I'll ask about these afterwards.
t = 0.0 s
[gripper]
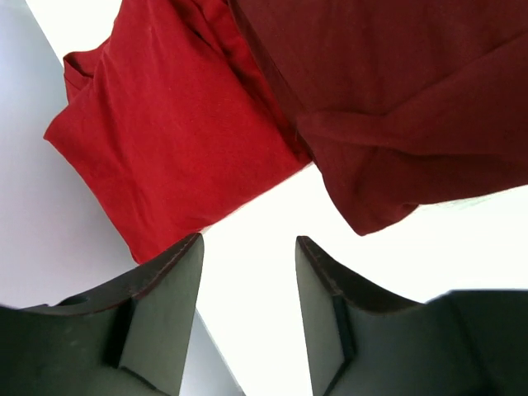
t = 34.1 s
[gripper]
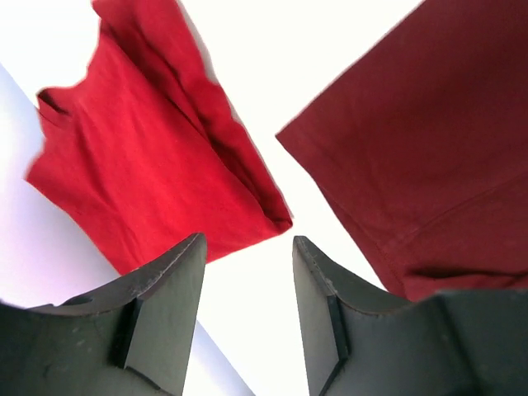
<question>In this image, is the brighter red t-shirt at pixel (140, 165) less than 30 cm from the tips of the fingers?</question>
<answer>Yep</answer>
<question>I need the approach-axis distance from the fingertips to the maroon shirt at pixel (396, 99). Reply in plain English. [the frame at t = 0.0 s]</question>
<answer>It's 10.7 cm.</answer>
